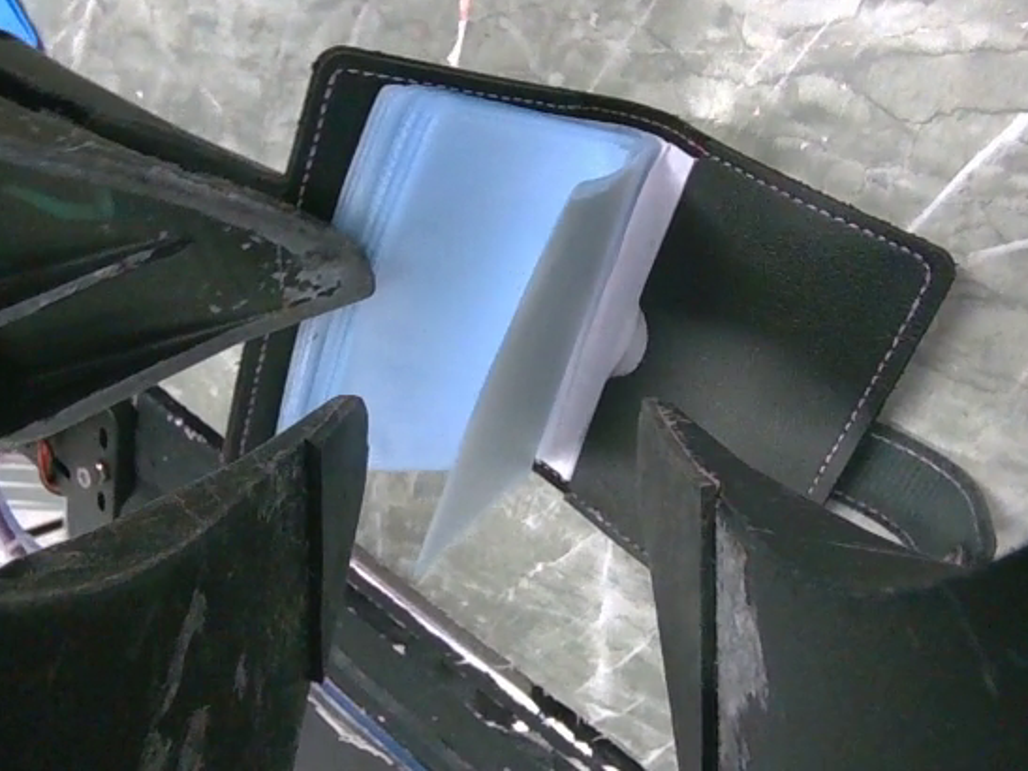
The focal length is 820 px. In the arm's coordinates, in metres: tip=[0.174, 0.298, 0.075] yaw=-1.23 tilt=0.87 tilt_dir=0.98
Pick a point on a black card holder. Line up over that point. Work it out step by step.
Black card holder: at (792, 299)
Going straight down, the gripper lands at: (658, 349)
Error right in the picture ~ 0.032 m
Error up in the picture ~ 0.015 m
Picture right, in the arm's axes = (cos(yaw), sin(yaw)) = (cos(-1.23), sin(-1.23)) = (0.334, -0.942)
Picture up, in the arm's axes = (-sin(yaw), cos(yaw)) = (0.942, 0.334)
Move = error right * picture right + error up * picture up = 0.032 * (0.334, -0.942) + 0.015 * (0.942, 0.334) = (0.025, -0.025) m
Target = tip + move = (0.174, 0.298) + (0.025, -0.025) = (0.199, 0.273) m
Distance to move = sqrt(0.025**2 + (-0.025)**2) = 0.035 m
Lined up before moving (within 0.02 m)? 0.035 >= 0.02, so no
